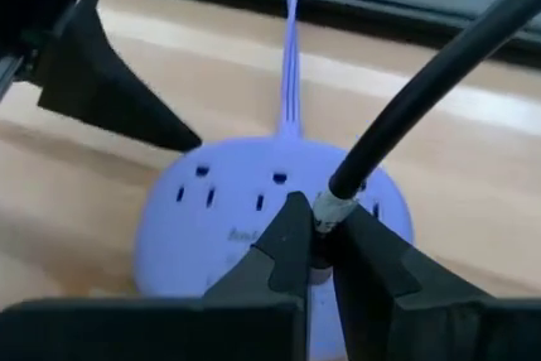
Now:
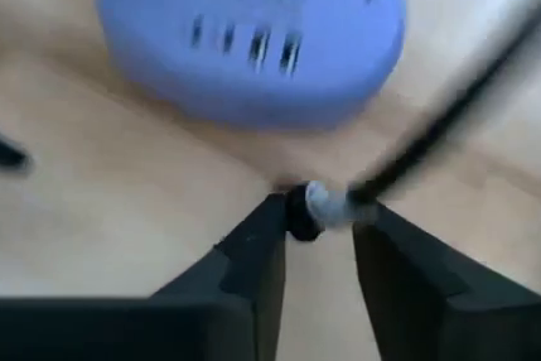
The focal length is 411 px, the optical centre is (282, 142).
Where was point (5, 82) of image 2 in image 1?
hidden
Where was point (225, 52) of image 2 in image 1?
hidden
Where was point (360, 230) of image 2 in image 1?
on the gripper
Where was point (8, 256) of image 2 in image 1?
out of view
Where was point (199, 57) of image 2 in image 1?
hidden
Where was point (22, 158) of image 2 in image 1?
moved
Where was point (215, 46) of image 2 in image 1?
hidden
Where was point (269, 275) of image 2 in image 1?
on the gripper
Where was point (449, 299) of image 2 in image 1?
on the gripper
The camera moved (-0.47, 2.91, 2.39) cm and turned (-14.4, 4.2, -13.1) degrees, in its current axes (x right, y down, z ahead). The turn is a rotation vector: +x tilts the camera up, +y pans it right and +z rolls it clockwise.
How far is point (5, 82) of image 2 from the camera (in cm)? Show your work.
Same point in image 1: hidden, so can't triangulate
Depth by eye: about 14.7 cm
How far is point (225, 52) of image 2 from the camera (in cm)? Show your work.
Same point in image 1: hidden, so can't triangulate
Depth by eye: about 13.2 cm
